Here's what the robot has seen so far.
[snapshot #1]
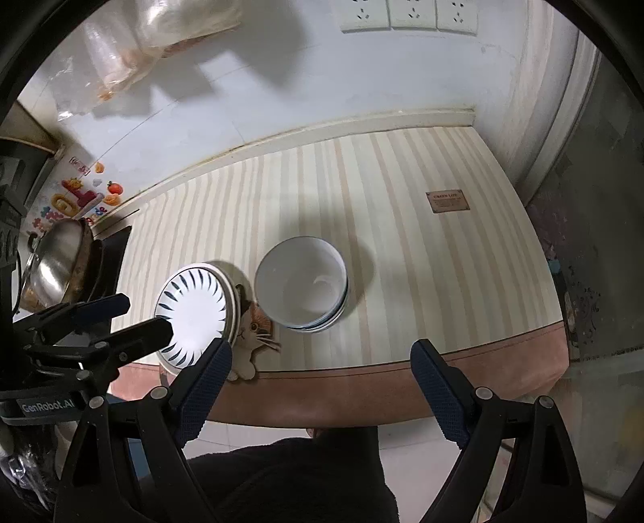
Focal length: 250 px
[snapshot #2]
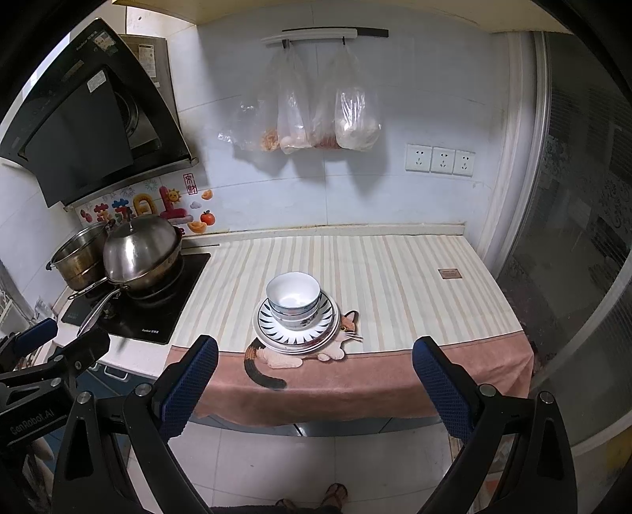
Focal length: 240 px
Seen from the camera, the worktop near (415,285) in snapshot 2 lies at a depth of 70.1 centimeters.
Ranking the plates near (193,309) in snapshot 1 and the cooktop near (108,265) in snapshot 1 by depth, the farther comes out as the cooktop.
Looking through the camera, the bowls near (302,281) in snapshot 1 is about 39.5 centimeters away.
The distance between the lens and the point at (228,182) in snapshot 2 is 78.1 centimeters.
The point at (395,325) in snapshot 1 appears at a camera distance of 35.6 centimeters.
